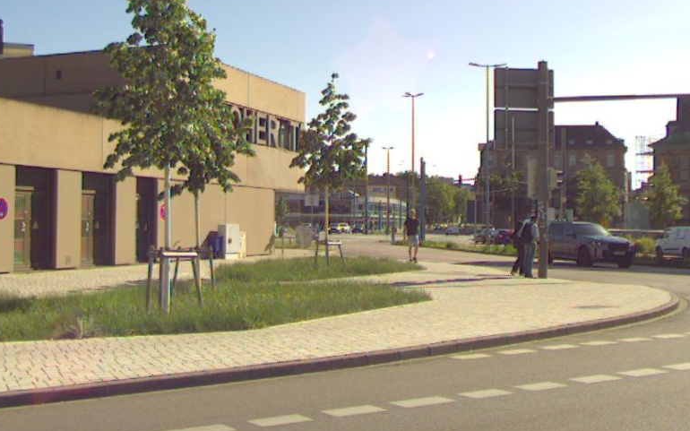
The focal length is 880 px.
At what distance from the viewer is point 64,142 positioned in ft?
84.1

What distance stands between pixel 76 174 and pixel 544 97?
14.3m

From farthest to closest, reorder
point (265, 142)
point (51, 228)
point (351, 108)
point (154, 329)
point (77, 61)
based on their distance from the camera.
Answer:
point (265, 142)
point (77, 61)
point (351, 108)
point (51, 228)
point (154, 329)

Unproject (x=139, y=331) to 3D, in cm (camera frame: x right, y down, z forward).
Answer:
(-265, 144, 1117)

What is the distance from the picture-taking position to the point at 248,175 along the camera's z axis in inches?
1478

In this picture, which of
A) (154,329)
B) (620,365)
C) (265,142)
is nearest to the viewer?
(620,365)

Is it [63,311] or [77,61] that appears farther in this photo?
[77,61]

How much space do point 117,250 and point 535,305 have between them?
17.1 m

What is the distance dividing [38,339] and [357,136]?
17639 millimetres

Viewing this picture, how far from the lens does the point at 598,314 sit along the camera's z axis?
44.5 ft

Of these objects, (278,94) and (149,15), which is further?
(278,94)

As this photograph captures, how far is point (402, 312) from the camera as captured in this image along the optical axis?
44.2 ft

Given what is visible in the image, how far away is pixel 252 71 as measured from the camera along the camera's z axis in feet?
124

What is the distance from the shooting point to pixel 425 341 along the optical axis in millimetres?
10446

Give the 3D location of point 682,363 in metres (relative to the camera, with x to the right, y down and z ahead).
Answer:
(3.33, 1.41, 9.15)

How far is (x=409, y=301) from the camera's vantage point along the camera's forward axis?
51.8ft

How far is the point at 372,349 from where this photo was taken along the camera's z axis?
981 centimetres

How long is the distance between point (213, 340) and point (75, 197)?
1753 cm

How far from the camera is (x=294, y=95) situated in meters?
42.2

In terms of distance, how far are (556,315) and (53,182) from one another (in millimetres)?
16866

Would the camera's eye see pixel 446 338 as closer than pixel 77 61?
Yes

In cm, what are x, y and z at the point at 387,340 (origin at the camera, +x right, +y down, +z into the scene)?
(46, 136, 1006)

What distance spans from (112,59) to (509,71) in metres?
15.8
